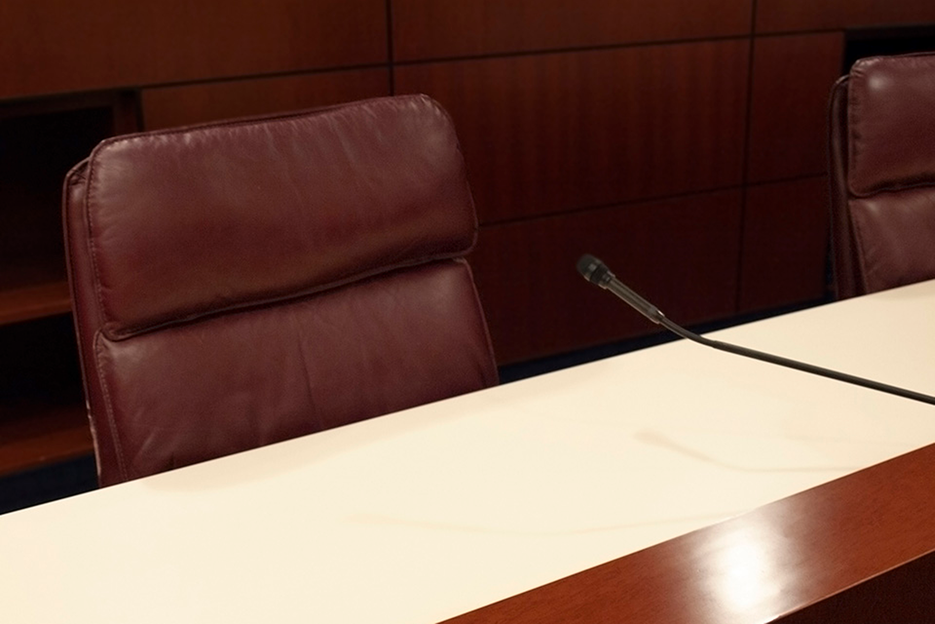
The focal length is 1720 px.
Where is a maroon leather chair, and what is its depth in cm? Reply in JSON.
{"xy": [269, 280], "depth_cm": 211.7}
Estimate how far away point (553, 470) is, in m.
1.920
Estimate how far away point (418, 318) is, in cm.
223.2
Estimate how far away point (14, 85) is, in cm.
313.1
